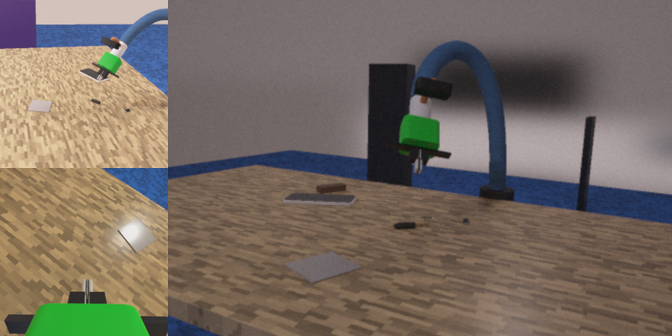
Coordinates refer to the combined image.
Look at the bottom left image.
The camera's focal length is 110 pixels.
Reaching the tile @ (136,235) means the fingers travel 13.7 cm right, 0.9 cm up and 20.2 cm forward.
